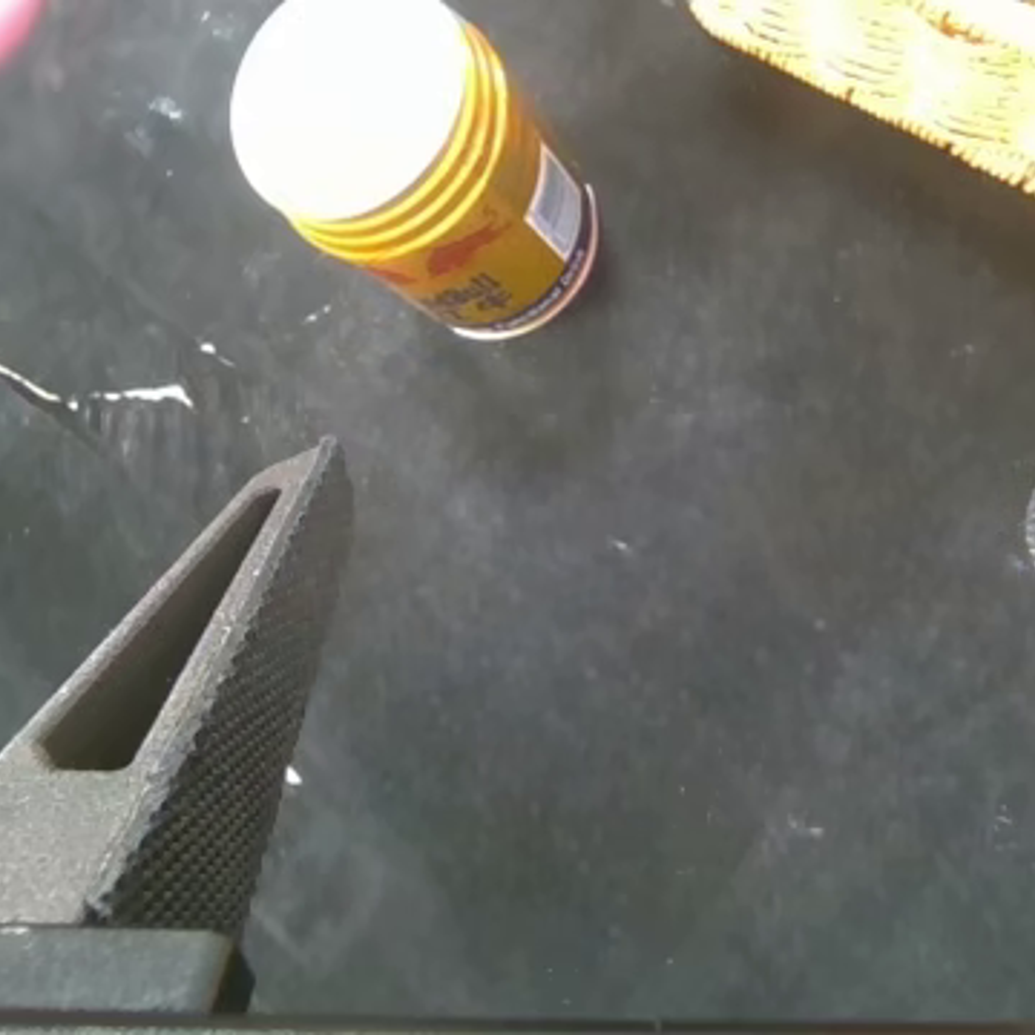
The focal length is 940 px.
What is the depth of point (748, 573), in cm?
26.3
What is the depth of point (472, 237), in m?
0.228
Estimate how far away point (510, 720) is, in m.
0.280
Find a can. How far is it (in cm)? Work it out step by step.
Position in the image: (412, 171)
Opposite edges: (326, 252), (505, 73)
Size in pixels = sqrt((505 - 326)^2 + (252 - 73)^2) = 253 px
Physical size ≈ 5.9 cm
Distance = focal length * physical size / size in pixels = 940 * 5.9 / 253 = 21.9 cm
